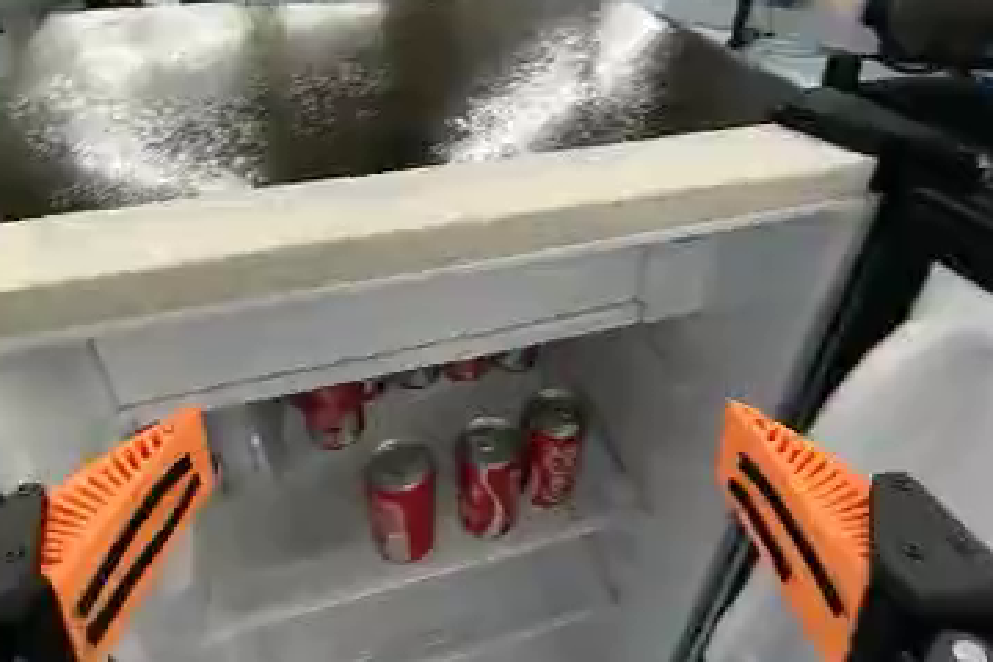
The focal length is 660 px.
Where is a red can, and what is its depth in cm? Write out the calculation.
Position in the image: (489, 439)
Edge pixels: (489, 417), (489, 536)
Size in the image = 536 - 417 = 119 px
Actual size ~ 10.3 cm
Depth = focal length * actual size / size in the image = 660 * 10.3 / 119 = 57.1 cm
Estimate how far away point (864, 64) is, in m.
1.37
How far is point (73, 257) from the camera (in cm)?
24.5
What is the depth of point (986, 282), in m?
0.28
